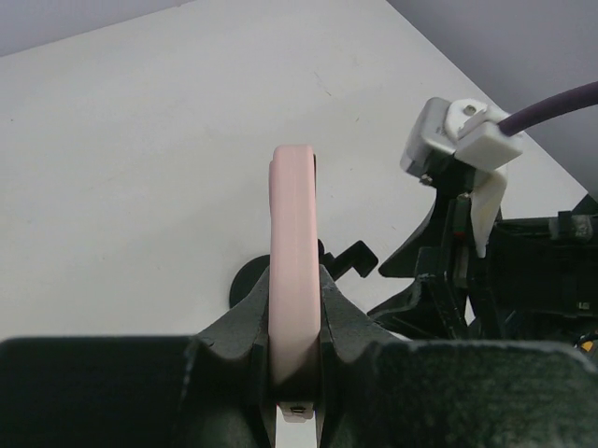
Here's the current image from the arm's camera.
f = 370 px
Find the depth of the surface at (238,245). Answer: 476 millimetres
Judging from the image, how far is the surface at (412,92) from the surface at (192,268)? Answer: 499 millimetres
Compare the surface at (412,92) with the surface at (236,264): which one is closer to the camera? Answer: the surface at (236,264)
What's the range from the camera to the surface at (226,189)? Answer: 504 millimetres
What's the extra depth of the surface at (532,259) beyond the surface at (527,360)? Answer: 172 millimetres
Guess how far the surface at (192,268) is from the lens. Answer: 450 millimetres
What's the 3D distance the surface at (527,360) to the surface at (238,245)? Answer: 454 millimetres
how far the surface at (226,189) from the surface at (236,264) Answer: 110 millimetres
